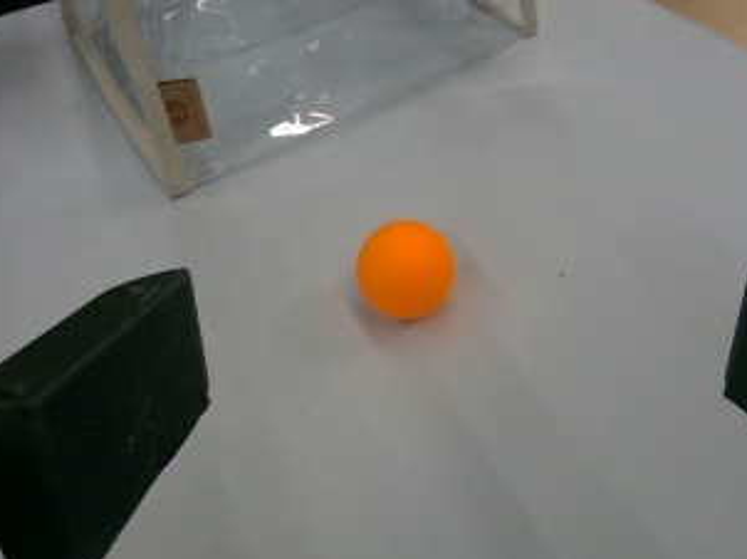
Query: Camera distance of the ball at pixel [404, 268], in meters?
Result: 0.209 m
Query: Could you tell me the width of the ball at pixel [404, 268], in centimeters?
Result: 4.0 cm
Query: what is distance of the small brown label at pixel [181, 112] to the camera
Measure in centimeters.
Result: 25.7 cm
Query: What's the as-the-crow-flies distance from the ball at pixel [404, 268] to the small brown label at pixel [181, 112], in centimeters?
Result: 14.2 cm
